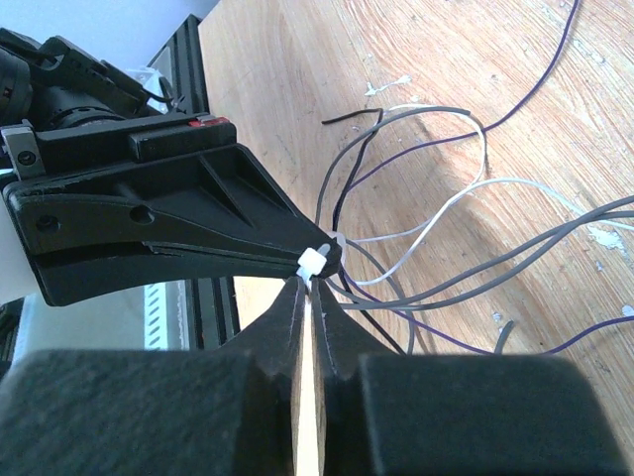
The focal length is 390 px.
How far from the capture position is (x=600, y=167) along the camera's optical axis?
19.7 centimetres

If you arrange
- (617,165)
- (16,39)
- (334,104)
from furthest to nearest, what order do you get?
(334,104) > (16,39) > (617,165)

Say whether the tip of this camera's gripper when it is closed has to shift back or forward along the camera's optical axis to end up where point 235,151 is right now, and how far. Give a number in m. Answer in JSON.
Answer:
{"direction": "forward", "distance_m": 0.046}

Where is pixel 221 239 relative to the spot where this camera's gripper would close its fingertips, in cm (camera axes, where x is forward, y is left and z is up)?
(0.9, 3.4, 1.8)

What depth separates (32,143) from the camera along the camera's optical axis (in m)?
0.144

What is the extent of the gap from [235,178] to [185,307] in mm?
215

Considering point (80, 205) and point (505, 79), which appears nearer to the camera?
point (80, 205)

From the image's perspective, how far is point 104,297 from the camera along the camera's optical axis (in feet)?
1.595

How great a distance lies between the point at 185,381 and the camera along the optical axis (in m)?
0.033

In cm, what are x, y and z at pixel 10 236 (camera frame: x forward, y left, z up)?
(15.8, 12.7, 0.2)

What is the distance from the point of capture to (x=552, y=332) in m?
0.186

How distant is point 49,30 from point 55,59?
1.636ft

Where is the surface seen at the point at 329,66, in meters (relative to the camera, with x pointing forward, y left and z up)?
(0.362, -0.009, 0.162)

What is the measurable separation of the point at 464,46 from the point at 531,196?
5.11 inches

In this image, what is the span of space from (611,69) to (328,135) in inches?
7.67

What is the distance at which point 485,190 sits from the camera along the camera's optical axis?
23.0 centimetres

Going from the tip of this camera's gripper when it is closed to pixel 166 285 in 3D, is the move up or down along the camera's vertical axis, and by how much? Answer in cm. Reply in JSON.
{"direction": "down", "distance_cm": 2.8}

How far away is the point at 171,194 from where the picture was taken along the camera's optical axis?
17.8cm

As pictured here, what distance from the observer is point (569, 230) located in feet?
0.643

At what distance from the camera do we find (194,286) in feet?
1.243

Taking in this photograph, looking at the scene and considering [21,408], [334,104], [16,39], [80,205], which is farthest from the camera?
[334,104]

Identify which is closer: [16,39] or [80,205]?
[80,205]

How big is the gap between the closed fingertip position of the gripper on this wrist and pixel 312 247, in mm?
20

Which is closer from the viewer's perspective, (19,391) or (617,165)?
(19,391)

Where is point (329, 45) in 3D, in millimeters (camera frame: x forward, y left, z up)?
(374, -10, 189)

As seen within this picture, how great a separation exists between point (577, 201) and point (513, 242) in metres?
0.036

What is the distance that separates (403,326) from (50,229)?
7.29 inches
